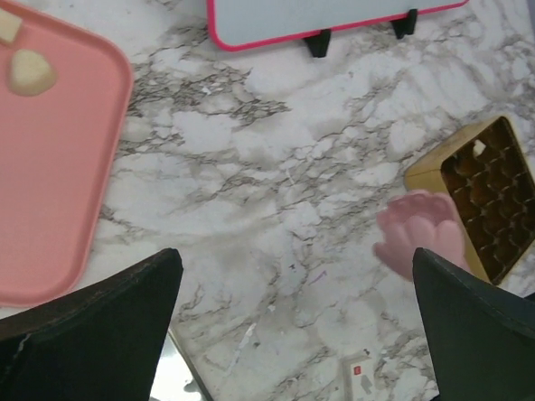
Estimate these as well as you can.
> Align with the pink tray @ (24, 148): left or right? Tell me briefly.
That's left.
> how far the pink-framed whiteboard @ (258, 14) from gripper fingers
Answer in m. Tell me briefly.
Roughly 0.297m.
> In this picture, how far from the camera is the pink tray (m)? Tell me briefly.
0.294m, roughly.
